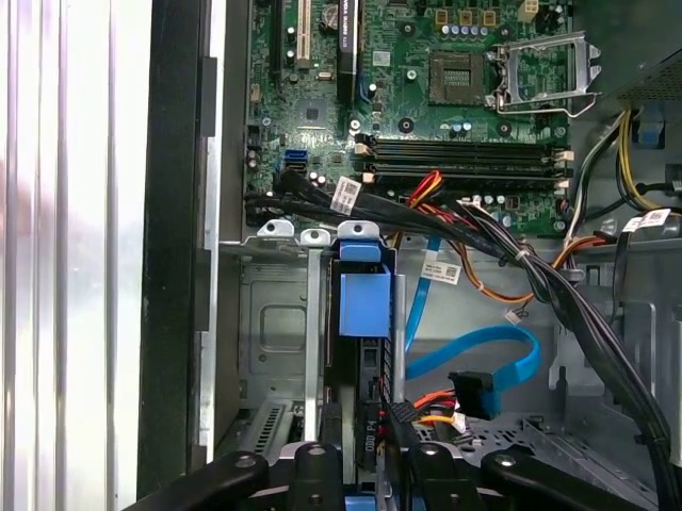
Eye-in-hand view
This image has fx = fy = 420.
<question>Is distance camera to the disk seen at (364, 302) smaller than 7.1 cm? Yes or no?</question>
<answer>No</answer>
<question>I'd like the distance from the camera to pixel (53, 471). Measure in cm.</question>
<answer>Around 33 cm</answer>
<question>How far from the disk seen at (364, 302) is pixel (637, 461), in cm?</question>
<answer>Around 20 cm</answer>
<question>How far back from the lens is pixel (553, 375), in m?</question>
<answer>Around 0.28 m</answer>
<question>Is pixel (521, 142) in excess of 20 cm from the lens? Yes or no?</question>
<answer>Yes</answer>
